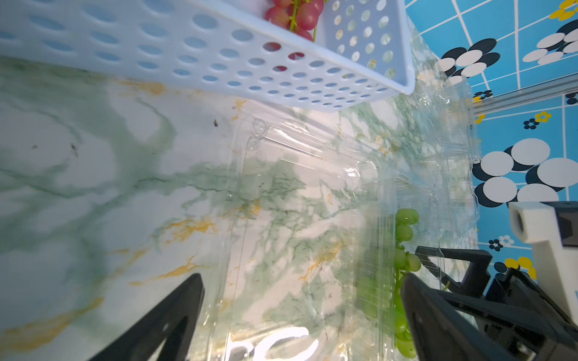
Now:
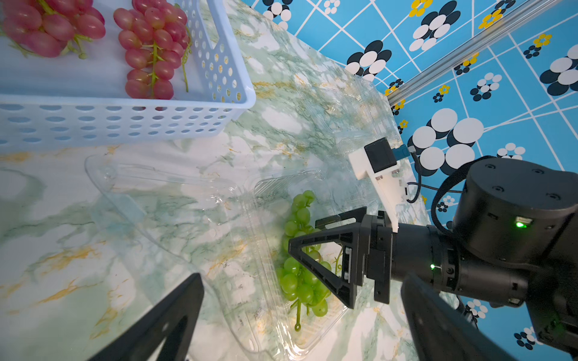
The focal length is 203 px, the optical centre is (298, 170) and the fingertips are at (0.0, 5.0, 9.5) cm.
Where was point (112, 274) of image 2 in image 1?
[226, 257]
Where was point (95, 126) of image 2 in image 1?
[252, 73]
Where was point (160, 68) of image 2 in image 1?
[305, 12]
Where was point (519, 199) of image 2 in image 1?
out of view
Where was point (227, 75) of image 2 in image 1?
[377, 43]
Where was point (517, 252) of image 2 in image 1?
out of view
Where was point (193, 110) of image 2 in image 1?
[355, 81]
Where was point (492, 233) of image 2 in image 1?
out of view
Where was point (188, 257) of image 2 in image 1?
[292, 252]
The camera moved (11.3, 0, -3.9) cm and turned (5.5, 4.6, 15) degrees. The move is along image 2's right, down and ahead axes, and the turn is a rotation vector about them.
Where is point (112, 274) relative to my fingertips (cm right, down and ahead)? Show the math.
Same point in image 1: (226, 257)
Lens distortion: small
Corrected for the turn = (226, 257) rotated by (-5.5, -4.6, -15) degrees = (233, 303)
Shift in x = 233 - 112 = 121 px
Pixels from centre = 233 - 298 = -65 px
Depth = (focal length · move right - pixels from centre · move ahead) / shift = (203 · 11.3 - (-65) · (-3.9)) / 121 = (2293.9 - 253.5) / 121 = 2040.4 / 121 = 16.9 cm
Right of the camera ≈ -15.6 cm
Down from the camera ≈ 8.2 cm
Offset = (right, down, depth) - fingertips = (-15.6, 8.2, 16.9) - (0.0, 5.0, 9.5) = (-15.6, 3.2, 7.4) cm
Between the fingers? no
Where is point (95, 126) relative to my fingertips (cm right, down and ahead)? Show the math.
Same point in image 1: (252, 73)
Lens distortion: small
Corrected for the turn = (252, 73) rotated by (-5.5, -4.6, -15) degrees = (216, 110)
Shift in x = 216 - 95 = 121 px
Pixels from centre = 216 - 298 = -82 px
Depth = (focal length · move right - pixels from centre · move ahead) / shift = (203 · 11.3 - (-82) · (-3.9)) / 121 = (2293.9 - 319.8) / 121 = 1974.1 / 121 = 16.3 cm
Right of the camera ≈ -16.5 cm
Down from the camera ≈ -3.2 cm
Offset = (right, down, depth) - fingertips = (-16.5, -3.2, 16.3) - (0.0, 5.0, 9.5) = (-16.5, -8.2, 6.8) cm
Between the fingers? no
